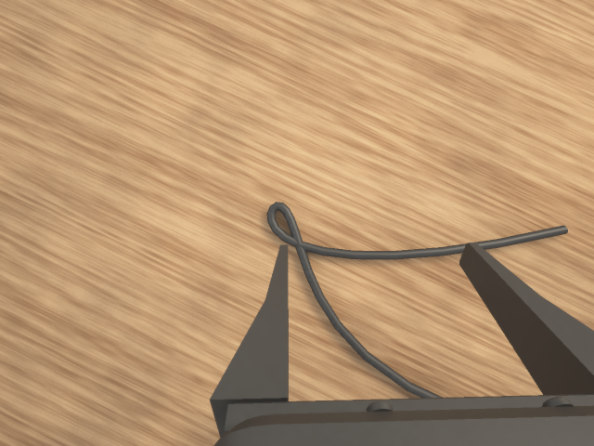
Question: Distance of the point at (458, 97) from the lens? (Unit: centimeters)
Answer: It's 20.9 cm away.

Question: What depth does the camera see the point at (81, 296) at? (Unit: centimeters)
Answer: I'd estimate 20.1 cm.

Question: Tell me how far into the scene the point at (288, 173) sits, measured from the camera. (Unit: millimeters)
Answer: About 206 mm.

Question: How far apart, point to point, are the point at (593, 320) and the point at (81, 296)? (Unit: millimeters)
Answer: ~337 mm

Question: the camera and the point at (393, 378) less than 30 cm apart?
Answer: Yes

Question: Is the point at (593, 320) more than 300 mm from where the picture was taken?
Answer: No

